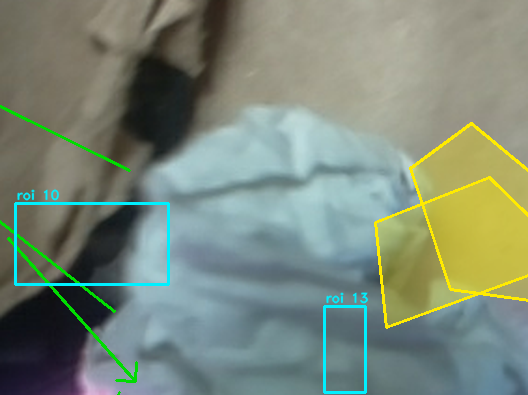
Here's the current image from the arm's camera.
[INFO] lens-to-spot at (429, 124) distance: 0.077 m
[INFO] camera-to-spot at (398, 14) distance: 0.077 m
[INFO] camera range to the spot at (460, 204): 0.076 m
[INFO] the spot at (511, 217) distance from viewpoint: 0.075 m
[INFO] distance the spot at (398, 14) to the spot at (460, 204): 0.026 m
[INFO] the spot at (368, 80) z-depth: 0.078 m
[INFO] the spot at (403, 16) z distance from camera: 0.077 m
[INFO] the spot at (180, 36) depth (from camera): 0.074 m
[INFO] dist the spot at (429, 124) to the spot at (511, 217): 0.016 m
